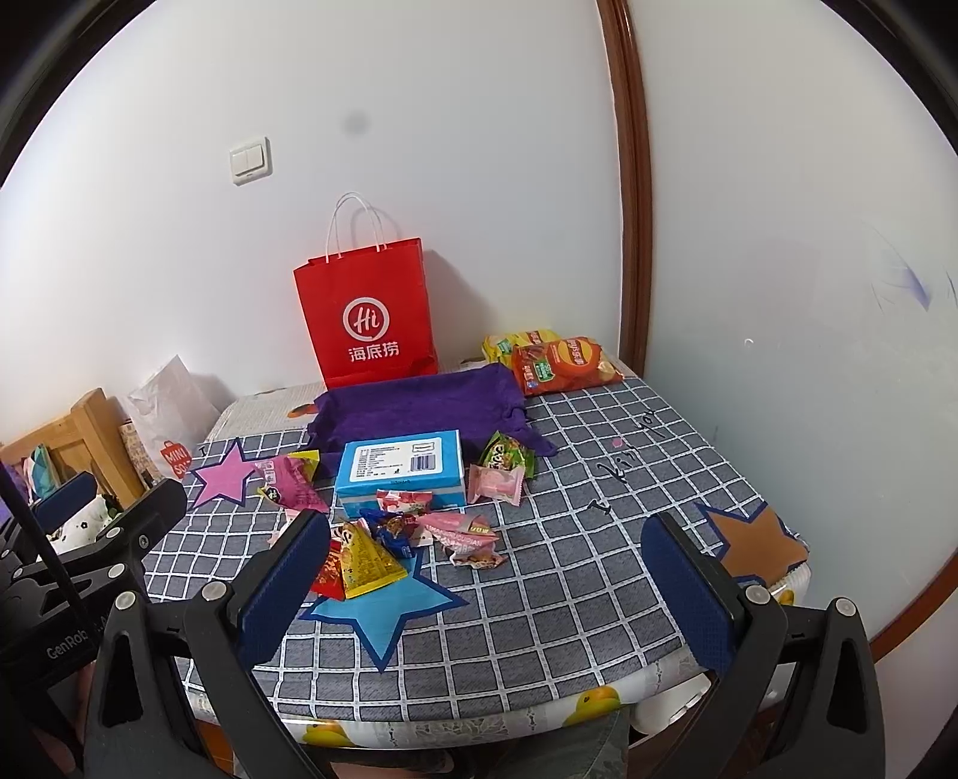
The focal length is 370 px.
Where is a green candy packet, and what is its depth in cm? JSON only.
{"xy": [506, 452], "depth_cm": 46.8}
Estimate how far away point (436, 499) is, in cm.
43.2
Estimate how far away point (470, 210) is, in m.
0.665
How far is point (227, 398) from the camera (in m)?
0.741
